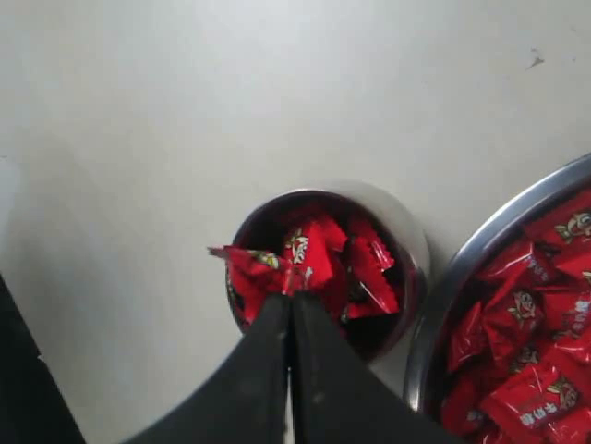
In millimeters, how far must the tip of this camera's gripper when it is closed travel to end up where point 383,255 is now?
60

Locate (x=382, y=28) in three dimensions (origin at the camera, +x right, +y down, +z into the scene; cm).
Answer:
(4.5, -8.8, 23.0)

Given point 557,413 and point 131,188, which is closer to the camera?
point 557,413

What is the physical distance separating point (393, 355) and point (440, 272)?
0.048 metres

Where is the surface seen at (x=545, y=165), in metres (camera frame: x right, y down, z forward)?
(0.113, -0.017, 0.206)

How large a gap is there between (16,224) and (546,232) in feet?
1.040

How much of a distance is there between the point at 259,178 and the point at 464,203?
107mm

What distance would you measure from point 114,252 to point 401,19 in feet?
0.701

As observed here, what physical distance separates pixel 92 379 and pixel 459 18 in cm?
29.6

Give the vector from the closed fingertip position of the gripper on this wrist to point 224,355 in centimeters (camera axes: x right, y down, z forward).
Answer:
(-3.9, 5.5, 14.0)

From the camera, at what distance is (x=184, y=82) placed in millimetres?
269

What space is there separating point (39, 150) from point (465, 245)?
27.3cm

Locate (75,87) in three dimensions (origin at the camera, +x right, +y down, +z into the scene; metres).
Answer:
(-0.141, -0.074, 0.295)

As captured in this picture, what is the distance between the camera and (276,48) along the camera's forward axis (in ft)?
0.818

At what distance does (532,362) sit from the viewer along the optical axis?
0.189 meters

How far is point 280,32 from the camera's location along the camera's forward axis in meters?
0.248

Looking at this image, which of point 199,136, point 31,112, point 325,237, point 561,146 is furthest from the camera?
point 31,112

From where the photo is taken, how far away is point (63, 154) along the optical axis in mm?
299

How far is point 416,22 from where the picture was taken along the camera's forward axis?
0.737ft

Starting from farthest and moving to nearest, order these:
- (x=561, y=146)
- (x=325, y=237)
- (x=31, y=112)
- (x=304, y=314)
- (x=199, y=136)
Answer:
(x=31, y=112) → (x=199, y=136) → (x=561, y=146) → (x=325, y=237) → (x=304, y=314)

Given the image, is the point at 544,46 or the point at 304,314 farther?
the point at 544,46

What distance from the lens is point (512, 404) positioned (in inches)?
7.16

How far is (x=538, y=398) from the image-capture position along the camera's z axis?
180 millimetres

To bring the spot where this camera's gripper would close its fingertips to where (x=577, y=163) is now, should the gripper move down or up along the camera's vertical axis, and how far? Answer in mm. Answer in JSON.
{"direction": "up", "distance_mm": 46}

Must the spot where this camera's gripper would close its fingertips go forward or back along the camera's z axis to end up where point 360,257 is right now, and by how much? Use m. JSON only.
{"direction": "forward", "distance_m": 0.053}

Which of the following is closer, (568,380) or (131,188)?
(568,380)

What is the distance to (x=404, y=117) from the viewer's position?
22.7 centimetres
